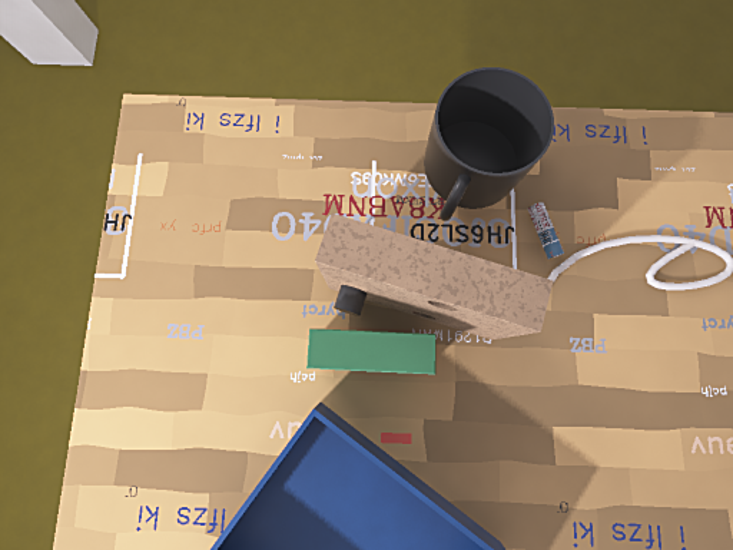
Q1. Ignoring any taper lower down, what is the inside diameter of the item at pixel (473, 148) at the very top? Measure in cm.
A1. 8.8

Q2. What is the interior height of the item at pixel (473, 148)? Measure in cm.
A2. 7.5

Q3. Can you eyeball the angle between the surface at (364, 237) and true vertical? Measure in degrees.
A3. 90

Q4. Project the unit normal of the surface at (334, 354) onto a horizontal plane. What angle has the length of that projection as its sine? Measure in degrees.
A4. 0

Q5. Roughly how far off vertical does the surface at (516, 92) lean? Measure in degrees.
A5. 0

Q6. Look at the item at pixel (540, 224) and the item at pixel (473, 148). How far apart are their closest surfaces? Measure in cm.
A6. 2.2

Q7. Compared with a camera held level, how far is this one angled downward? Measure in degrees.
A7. 79

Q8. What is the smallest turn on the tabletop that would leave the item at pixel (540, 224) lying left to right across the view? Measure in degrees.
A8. 72

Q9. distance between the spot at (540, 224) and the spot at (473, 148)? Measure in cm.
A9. 9.6

